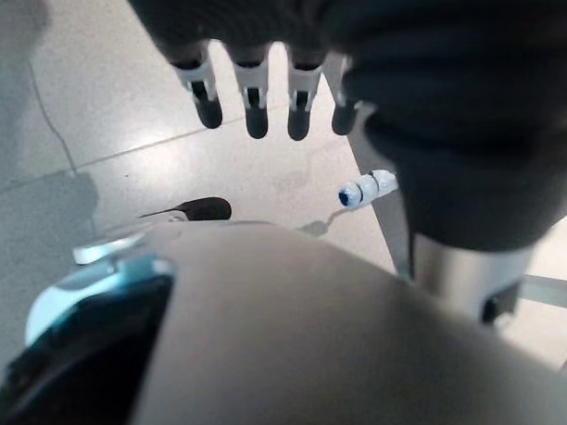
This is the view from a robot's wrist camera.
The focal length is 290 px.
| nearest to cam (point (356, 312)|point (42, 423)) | point (42, 423) |
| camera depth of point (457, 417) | 6.4 centimetres |
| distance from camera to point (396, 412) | 6.5 centimetres |
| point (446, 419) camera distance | 6.3 centimetres |
